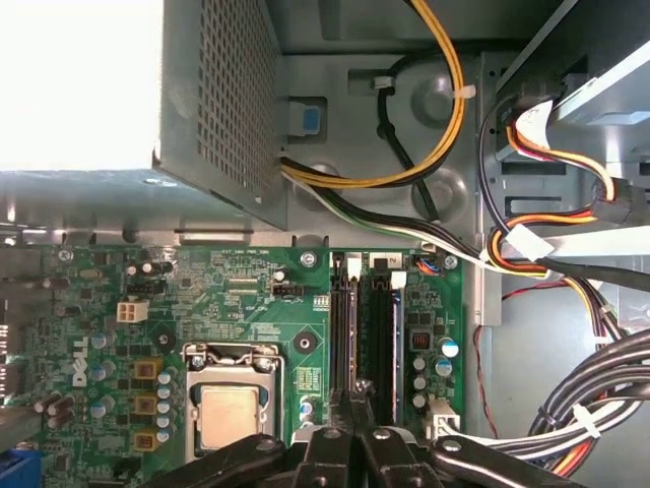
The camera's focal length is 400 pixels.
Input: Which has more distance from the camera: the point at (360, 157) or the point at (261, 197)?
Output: the point at (360, 157)
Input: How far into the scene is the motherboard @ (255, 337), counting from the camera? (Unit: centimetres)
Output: 20.9 centimetres
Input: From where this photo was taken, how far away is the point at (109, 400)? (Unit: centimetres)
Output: 21.2 centimetres
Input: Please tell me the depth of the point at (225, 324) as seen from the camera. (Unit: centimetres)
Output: 21.1 centimetres
